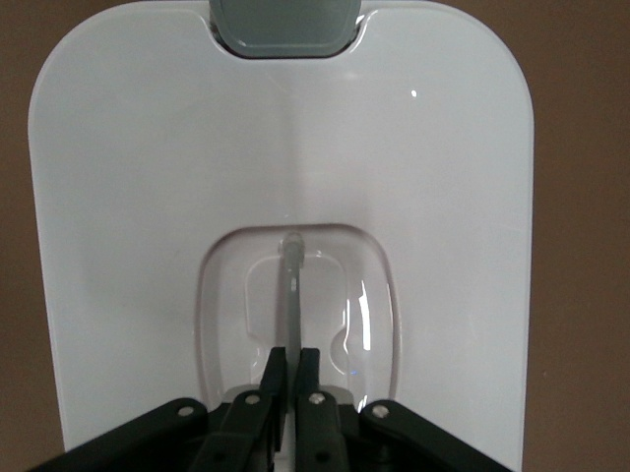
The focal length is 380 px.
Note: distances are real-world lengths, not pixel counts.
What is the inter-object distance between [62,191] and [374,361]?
0.537 feet

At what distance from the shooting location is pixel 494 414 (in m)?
0.19

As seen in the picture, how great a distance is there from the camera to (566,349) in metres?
0.34

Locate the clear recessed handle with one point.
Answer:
(296,294)

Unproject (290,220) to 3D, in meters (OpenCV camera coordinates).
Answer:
(-0.012, -0.009, 0.173)

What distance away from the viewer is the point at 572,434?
353 mm

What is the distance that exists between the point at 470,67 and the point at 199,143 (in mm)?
125

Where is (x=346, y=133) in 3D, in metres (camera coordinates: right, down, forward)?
(0.013, -0.048, 0.171)

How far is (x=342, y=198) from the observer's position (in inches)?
6.88

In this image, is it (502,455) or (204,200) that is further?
(502,455)

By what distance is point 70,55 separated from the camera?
16.2cm

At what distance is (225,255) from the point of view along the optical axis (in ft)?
0.57

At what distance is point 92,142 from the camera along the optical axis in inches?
6.57

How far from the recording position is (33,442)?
0.809 feet

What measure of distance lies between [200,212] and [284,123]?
0.182 feet

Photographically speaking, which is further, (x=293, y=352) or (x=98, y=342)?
(x=98, y=342)

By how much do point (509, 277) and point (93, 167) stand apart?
0.655 ft

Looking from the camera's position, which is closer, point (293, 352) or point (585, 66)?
point (293, 352)
